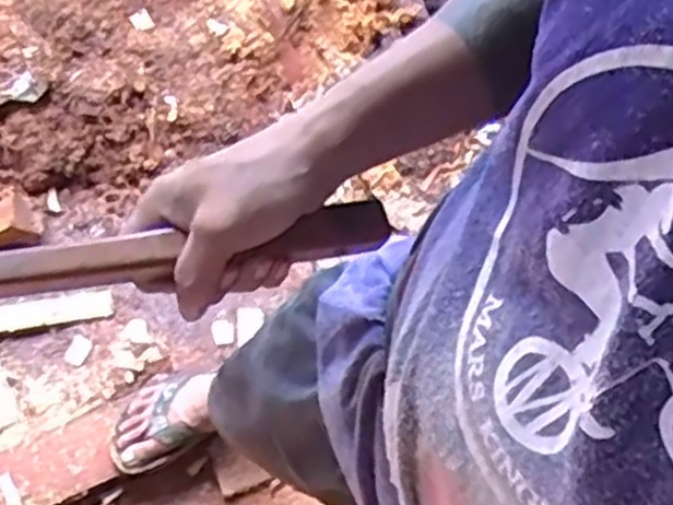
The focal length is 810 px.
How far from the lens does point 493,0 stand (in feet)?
1.49

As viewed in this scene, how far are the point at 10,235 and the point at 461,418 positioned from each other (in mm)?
1186

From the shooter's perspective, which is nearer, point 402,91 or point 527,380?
point 527,380

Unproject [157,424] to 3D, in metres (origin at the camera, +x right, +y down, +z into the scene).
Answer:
(-0.266, 0.256, 1.190)

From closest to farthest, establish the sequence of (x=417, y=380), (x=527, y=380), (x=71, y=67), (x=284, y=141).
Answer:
(x=527, y=380) < (x=417, y=380) < (x=284, y=141) < (x=71, y=67)

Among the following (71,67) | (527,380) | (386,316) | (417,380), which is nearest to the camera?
(527,380)

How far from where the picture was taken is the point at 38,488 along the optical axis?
117.5 centimetres

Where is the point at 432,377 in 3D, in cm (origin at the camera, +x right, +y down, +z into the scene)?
(4.2, 5.5, 36.8)

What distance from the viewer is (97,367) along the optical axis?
4.328 feet

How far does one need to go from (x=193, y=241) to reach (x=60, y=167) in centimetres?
108.7

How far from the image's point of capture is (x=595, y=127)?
0.875 ft

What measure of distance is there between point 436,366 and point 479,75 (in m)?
0.17

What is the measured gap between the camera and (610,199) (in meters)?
0.27

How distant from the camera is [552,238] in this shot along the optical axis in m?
0.30

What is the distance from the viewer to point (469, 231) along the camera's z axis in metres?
0.37

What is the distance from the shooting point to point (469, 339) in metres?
0.35

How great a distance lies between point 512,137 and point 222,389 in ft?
1.64

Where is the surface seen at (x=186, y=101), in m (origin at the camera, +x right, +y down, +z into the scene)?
(-0.274, -0.276, 1.444)

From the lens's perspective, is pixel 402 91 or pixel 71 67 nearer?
pixel 402 91

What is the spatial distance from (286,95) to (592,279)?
1.23 meters

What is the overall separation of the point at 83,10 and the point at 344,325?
3.645 ft

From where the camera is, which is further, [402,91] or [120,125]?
[120,125]

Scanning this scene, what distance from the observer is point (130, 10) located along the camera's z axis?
1446 millimetres
